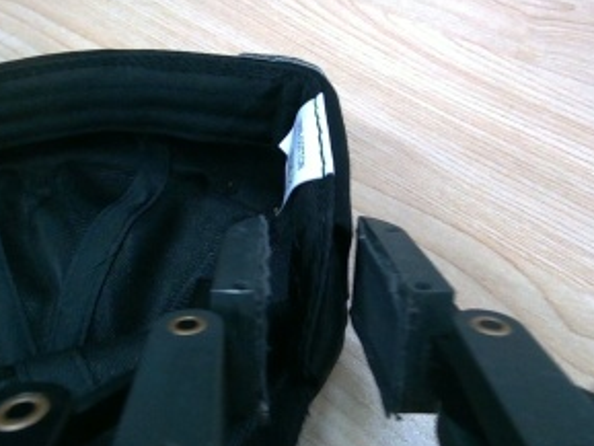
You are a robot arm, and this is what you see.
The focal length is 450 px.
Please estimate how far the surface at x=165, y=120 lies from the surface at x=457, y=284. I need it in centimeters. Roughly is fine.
about 12cm

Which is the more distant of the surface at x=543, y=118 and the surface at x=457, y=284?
the surface at x=543, y=118

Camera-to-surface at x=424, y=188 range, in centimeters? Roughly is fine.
about 17cm

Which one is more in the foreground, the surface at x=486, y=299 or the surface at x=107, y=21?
the surface at x=486, y=299

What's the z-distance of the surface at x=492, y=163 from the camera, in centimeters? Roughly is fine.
about 18cm

